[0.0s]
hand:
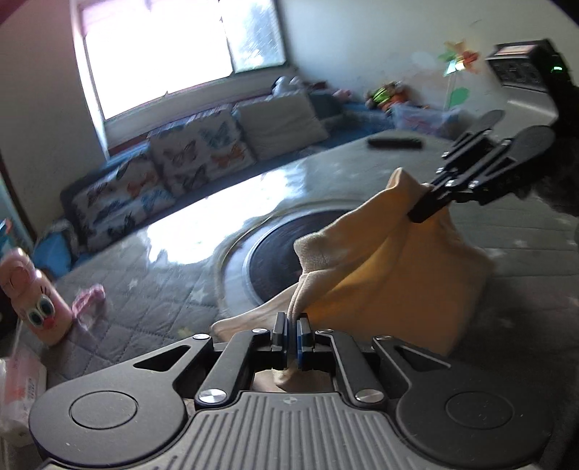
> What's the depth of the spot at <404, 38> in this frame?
53.6 inches.
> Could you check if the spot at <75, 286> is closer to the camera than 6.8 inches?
No.
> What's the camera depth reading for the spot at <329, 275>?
6.3 inches.
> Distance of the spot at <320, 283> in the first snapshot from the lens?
6.2 inches.
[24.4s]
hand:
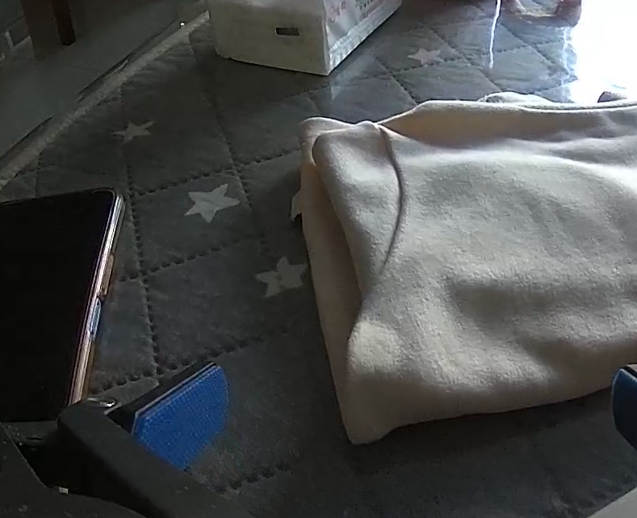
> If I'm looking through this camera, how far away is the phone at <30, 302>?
9.1 inches.
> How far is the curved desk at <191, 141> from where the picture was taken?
12.6 inches.
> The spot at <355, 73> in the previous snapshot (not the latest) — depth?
76.9 inches.
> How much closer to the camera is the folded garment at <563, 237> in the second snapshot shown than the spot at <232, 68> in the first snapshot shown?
80.9 inches.
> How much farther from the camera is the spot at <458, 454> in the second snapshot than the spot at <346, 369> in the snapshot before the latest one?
4.3 inches.
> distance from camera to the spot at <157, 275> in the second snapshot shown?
10.0 inches.
